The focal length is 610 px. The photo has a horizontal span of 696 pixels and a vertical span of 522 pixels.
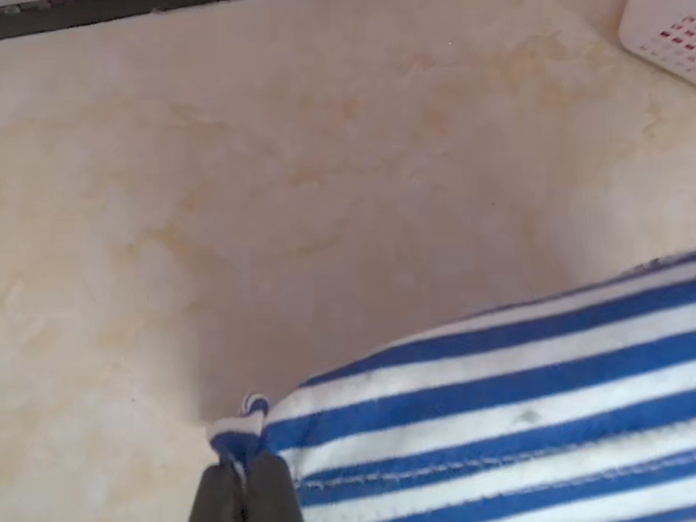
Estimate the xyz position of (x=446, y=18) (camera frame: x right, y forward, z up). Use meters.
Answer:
(0.085, 0.549, 0.205)

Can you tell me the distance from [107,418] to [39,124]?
0.211m

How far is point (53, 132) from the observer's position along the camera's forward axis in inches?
16.93

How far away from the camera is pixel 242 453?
4.21 inches

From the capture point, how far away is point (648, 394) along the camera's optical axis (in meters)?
0.146

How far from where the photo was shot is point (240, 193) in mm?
458

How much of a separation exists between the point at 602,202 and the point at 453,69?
0.155 m

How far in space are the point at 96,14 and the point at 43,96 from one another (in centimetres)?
8.8

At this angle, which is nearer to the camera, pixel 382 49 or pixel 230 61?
pixel 230 61

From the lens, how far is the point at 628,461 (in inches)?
5.70

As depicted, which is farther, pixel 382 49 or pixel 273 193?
pixel 382 49

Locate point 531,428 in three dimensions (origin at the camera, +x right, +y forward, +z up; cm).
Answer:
(3.5, 14.0, -3.0)

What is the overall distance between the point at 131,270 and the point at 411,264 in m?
0.208

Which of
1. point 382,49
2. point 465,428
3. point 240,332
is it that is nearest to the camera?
point 465,428

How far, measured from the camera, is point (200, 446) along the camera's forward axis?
409mm

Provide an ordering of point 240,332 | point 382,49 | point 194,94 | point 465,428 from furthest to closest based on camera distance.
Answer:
point 382,49 > point 194,94 > point 240,332 > point 465,428

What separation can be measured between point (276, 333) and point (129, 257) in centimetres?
11.7

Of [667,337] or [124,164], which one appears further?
[124,164]

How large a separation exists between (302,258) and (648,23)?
351 mm

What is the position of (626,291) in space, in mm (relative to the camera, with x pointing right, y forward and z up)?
(62, 159, -5)

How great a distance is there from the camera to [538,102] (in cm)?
55.0

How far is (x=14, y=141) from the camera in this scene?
0.419 m

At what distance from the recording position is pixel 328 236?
0.469 metres
